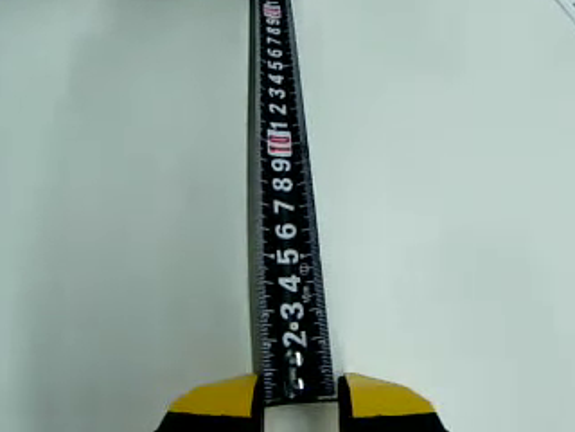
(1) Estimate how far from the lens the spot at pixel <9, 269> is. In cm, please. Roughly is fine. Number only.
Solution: 14
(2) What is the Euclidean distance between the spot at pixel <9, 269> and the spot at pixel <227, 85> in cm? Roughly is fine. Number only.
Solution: 14
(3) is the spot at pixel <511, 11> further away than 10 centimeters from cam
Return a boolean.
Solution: True
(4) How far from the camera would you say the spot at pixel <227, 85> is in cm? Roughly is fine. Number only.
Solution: 19
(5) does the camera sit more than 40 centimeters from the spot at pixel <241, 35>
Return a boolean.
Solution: False
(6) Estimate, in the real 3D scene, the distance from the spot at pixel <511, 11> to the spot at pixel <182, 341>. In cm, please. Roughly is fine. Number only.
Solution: 32
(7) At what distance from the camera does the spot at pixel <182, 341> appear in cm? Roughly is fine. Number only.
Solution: 14
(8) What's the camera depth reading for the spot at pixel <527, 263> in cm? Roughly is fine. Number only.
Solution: 15
